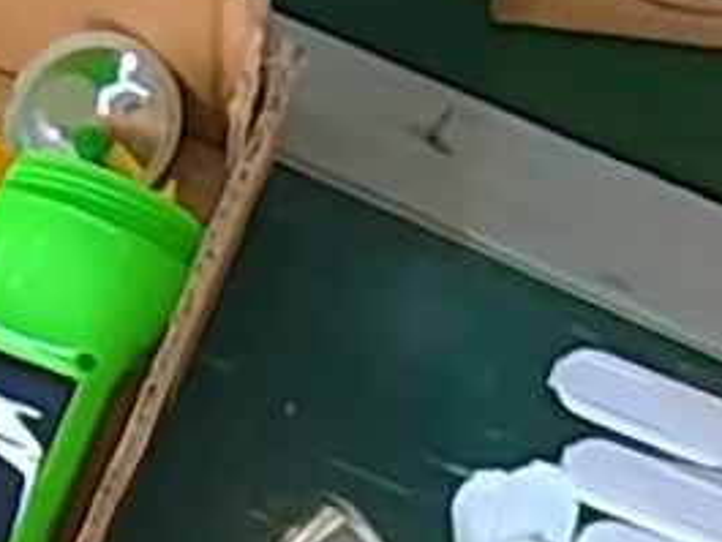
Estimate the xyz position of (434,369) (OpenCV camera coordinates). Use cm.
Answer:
(1.9, 2.6, 45.1)

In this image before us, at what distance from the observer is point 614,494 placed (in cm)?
43.6

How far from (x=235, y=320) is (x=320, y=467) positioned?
4.4 centimetres

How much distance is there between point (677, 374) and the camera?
454 millimetres

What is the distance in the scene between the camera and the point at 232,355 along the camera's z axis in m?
0.45

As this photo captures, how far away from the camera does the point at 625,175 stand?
0.48 meters

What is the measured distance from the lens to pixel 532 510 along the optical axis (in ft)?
1.43

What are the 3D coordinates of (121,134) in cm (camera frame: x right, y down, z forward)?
(-6.2, -3.5, 44.4)

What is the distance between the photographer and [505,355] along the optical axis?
453 millimetres

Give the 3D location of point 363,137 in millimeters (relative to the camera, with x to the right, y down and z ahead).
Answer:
(0, -36, 471)

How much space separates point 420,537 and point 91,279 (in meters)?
0.11

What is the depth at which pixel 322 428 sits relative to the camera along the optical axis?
444 millimetres

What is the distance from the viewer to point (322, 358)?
45.0 cm

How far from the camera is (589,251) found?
462 millimetres
